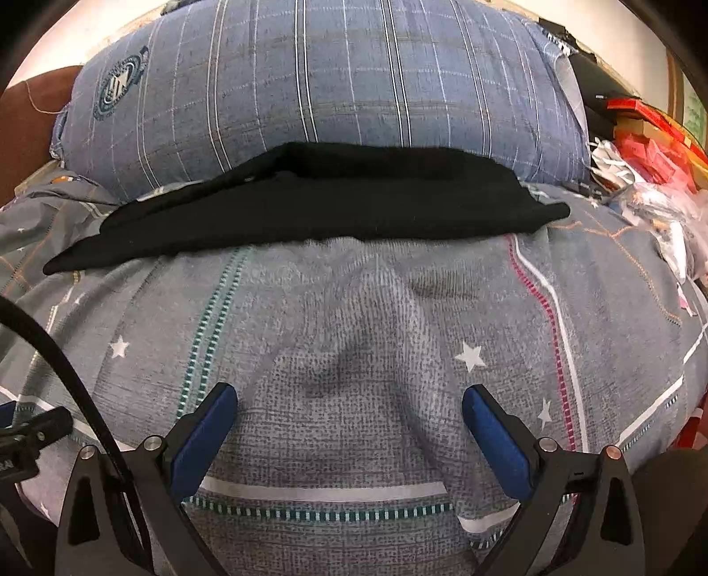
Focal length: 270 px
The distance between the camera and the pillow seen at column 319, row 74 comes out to 34.6 cm.
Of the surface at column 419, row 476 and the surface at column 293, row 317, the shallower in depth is the surface at column 419, row 476.
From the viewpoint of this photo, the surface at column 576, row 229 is 23.2 cm away.
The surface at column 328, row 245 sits 17.9 cm from the camera.
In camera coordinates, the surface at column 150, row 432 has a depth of 9.5 cm.
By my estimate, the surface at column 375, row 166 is 27.2 cm from the camera.
